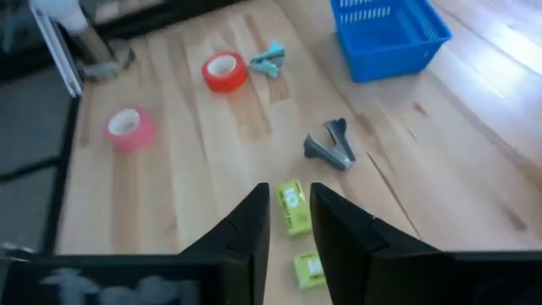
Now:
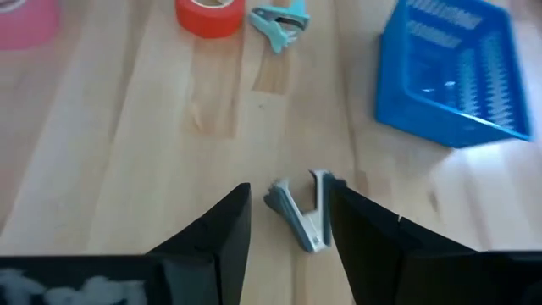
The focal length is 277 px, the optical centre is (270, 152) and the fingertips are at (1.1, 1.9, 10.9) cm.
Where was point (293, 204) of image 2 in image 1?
[322, 146]
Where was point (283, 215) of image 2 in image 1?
[319, 156]
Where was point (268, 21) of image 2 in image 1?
[262, 63]
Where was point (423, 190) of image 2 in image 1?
[408, 104]
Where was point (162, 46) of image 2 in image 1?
[210, 108]
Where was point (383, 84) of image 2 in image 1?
[348, 58]
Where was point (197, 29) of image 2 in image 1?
[224, 88]
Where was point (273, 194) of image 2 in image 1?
[308, 146]
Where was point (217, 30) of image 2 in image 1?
[235, 84]
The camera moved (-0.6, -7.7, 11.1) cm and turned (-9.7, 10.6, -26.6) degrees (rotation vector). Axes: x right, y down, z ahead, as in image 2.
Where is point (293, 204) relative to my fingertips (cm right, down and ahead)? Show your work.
In image 1: (322, 146)
Lens distortion: small
Corrected for the turn = (322, 146) rotated by (9.7, -10.6, 26.6) degrees = (280, 113)
Parallax in y = 113 - 204 = -91 px
Pixels from centre = 113 - 152 = -39 px
Depth = (focal length * move down - pixels from centre * move ahead) / parallax = (277 * (-7.7) - (-39) * 11.1) / (-91) = (-2132.9 - (-432.9)) / (-91) = -1700 / (-91) = 18.7 cm
Right of the camera = (x - centre x) * depth / focal length = (293 - 270) * 18.7 / 277 = 1.6 cm
Down from the camera = (y - centre y) * depth / focal length = (204 - 152) * 18.7 / 277 = 3.5 cm
Offset = (right, down, depth) - fingertips = (1.6, 3.5, 18.7) - (1.1, 1.9, 10.9) = (0.5, 1.6, 7.8) cm
Would the fingertips close on that exact spot? no
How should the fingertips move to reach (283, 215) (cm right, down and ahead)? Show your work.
In image 1: (319, 156)
Lens distortion: small
Corrected for the turn = (319, 156) rotated by (9.7, -10.6, 26.6) degrees = (273, 120)
Parallax in y = 120 - 215 = -95 px
Pixels from centre = 120 - 152 = -32 px
Depth = (focal length * move down - pixels from centre * move ahead) / parallax = (277 * (-7.7) - (-32) * 11.1) / (-95) = (-2132.9 - (-355.2)) / (-95) = -1777.7 / (-95) = 18.7 cm
Right of the camera = (x - centre x) * depth / focal length = (283 - 270) * 18.7 / 277 = 0.9 cm
Down from the camera = (y - centre y) * depth / focal length = (215 - 152) * 18.7 / 277 = 4.3 cm
Offset = (right, down, depth) - fingertips = (0.9, 4.3, 18.7) - (1.1, 1.9, 10.9) = (-0.2, 2.4, 7.8) cm
Would the fingertips close on that exact spot? no
